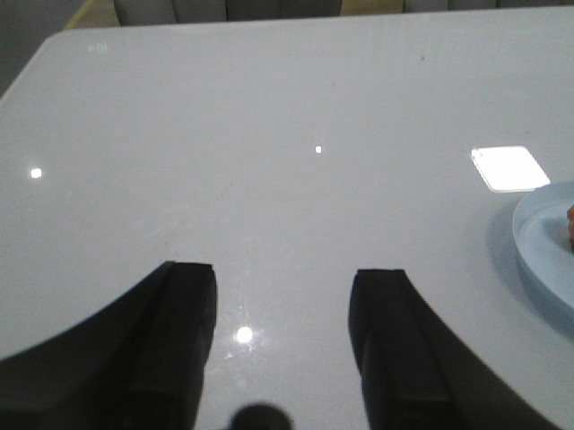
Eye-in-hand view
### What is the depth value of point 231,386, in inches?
~12.4 inches

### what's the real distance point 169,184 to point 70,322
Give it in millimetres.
~177 millimetres

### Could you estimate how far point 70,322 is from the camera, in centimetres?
~35.7 centimetres

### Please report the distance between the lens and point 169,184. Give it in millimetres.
~485 millimetres

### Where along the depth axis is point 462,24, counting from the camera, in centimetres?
~80.9 centimetres

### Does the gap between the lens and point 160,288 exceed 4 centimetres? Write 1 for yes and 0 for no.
1

